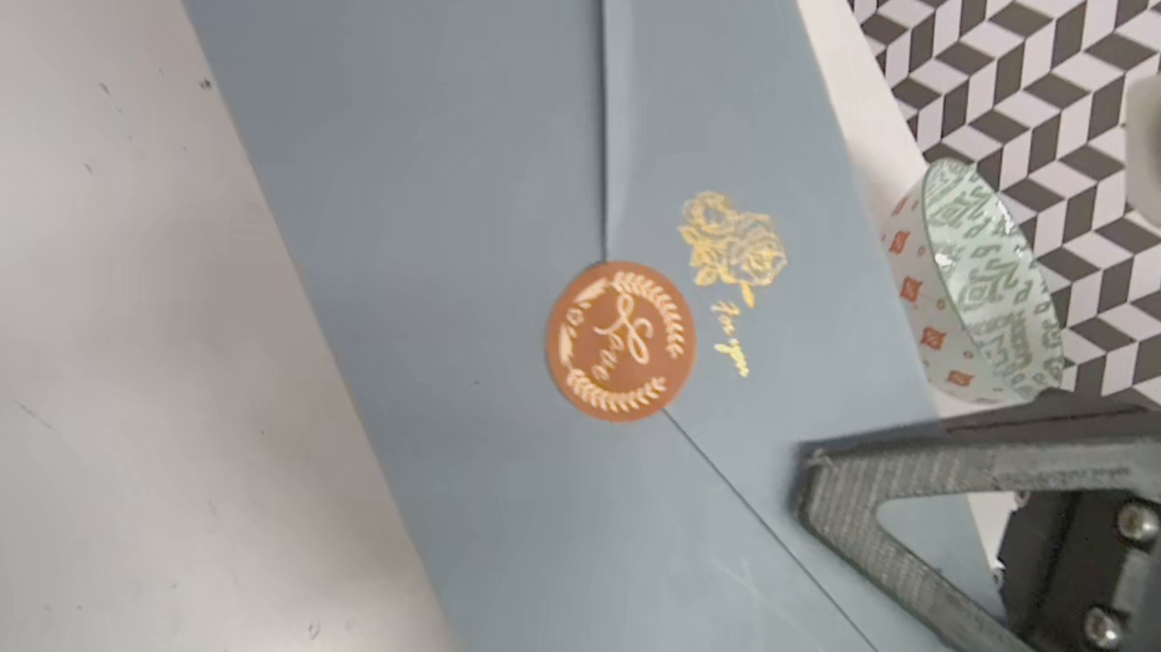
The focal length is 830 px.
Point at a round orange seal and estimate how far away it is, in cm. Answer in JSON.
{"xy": [622, 319], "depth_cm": 16.6}
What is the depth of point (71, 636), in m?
0.17
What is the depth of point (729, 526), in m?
0.17
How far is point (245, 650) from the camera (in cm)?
19.3
